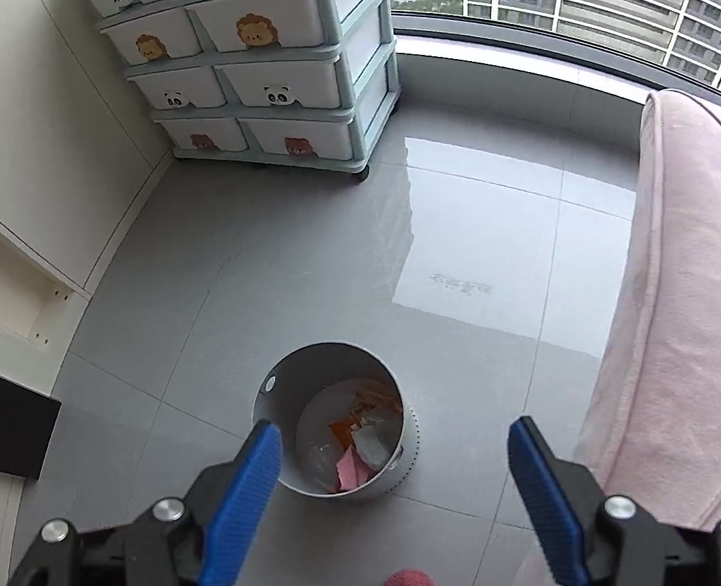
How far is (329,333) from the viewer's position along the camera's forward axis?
91.5 centimetres

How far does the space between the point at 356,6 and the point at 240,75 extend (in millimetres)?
306

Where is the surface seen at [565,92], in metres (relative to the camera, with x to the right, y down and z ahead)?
(0.556, -0.571, 0.981)

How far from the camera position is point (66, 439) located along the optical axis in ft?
2.969

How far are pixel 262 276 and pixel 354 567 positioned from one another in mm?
689

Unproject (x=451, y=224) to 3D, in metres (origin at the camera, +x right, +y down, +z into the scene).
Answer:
(0.218, -0.168, 0.993)

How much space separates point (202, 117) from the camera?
1.018 m

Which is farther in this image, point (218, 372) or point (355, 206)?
point (355, 206)

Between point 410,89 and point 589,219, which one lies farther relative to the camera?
point 410,89

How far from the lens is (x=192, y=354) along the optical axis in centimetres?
95.0

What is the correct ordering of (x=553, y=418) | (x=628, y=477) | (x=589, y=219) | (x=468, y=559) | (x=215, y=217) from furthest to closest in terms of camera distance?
(x=215, y=217) > (x=589, y=219) > (x=553, y=418) > (x=468, y=559) > (x=628, y=477)

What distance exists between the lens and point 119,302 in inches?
41.88

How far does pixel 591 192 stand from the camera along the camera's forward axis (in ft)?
3.214

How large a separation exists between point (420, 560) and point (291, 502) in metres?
0.278

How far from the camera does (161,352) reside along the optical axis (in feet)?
3.176

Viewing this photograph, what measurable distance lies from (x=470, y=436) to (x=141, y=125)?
4.075ft

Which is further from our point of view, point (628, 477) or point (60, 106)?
point (60, 106)

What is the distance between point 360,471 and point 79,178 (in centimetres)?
104.6

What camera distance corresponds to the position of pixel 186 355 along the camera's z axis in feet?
3.121

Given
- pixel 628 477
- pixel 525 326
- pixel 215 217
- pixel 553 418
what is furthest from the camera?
pixel 215 217

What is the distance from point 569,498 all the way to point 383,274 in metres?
0.889

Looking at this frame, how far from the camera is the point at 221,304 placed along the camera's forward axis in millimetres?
997

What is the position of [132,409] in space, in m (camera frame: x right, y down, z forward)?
(-0.573, 0.278, 0.911)
